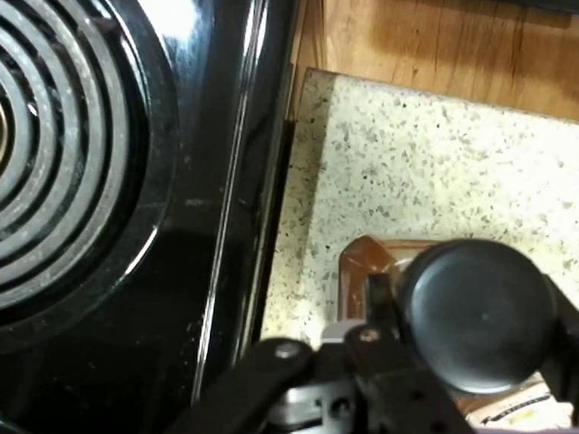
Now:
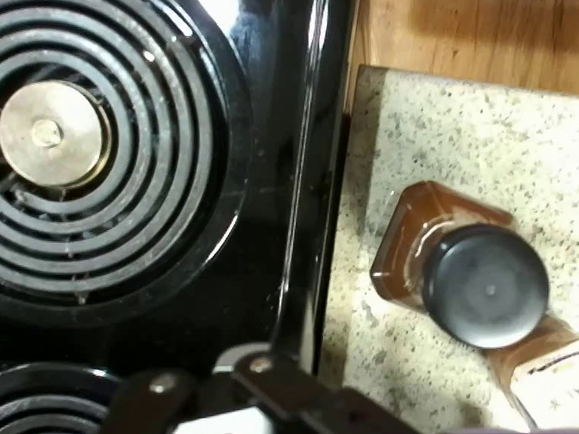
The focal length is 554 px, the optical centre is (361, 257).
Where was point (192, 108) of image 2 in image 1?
[106, 102]
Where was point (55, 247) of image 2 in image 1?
out of view
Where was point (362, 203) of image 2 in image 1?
[304, 221]
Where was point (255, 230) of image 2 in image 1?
[178, 245]
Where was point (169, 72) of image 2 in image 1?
[80, 60]
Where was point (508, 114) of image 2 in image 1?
[466, 130]
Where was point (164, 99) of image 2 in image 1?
[73, 90]
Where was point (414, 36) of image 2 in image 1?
[375, 53]
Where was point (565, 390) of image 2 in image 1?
out of view
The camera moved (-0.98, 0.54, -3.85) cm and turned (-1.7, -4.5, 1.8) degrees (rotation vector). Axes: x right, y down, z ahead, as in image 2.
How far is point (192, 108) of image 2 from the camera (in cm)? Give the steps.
In image 1: (106, 102)
Lens distortion: small
Without the rotation = (106, 102) rotated by (1.7, 4.5, -1.8) degrees = (150, 97)
Shift in x = 150 - 192 = -42 px
Pixels from centre = 150 - 361 = -211 px
Depth = (focal length * move right - pixels from centre * move ahead) / shift = (554 * (-0.98) - (-211) * (-3.85)) / (-42) = (-542.92 - 812.35) / (-42) = -1355.27 / (-42) = 32.3 cm
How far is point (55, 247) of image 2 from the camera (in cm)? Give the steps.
In image 1: out of view, so can't triangulate
Depth: about 32.8 cm
